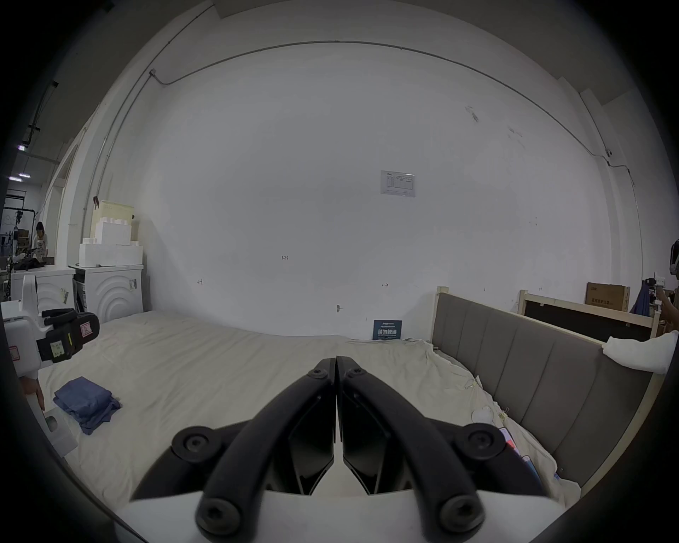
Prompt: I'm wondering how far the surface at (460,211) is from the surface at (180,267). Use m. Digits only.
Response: 2.018

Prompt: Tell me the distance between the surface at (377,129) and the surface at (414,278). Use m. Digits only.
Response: 1.029

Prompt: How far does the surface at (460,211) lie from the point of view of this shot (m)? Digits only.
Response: 1.144

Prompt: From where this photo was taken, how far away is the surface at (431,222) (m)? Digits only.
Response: 1.154

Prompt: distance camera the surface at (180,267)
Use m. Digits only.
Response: 1.191

